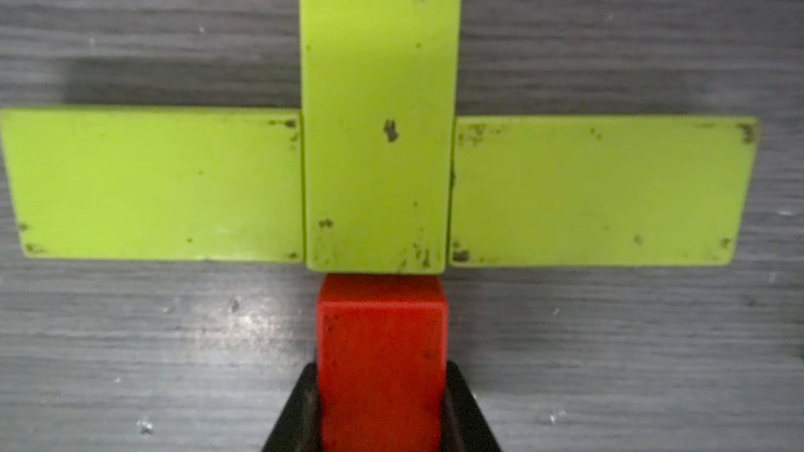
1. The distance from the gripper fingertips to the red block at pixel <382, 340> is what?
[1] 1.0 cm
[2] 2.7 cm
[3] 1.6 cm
2
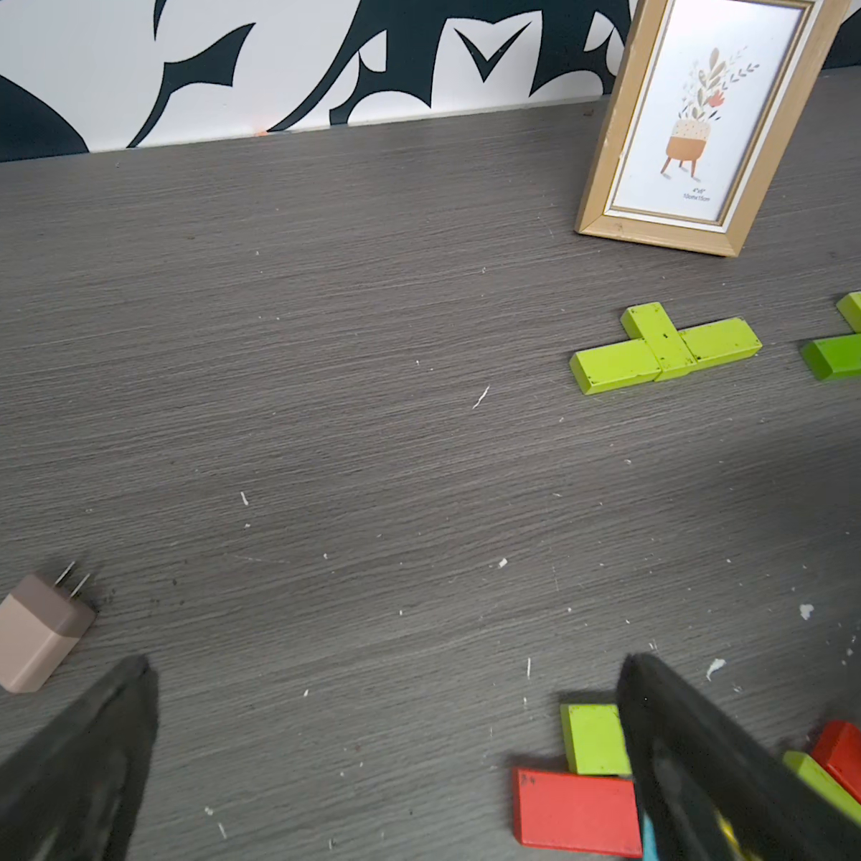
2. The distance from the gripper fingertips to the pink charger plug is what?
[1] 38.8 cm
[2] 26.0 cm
2
